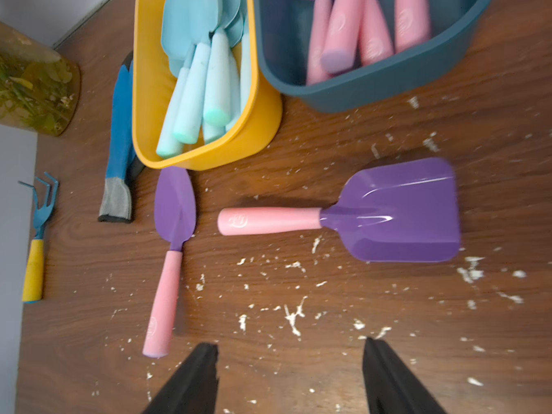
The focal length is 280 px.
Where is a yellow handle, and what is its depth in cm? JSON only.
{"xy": [35, 270], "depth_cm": 49.6}
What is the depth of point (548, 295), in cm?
17.1
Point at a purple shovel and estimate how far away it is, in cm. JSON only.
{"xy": [395, 212], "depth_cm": 21.2}
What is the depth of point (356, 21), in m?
0.215
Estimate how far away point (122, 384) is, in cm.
36.2
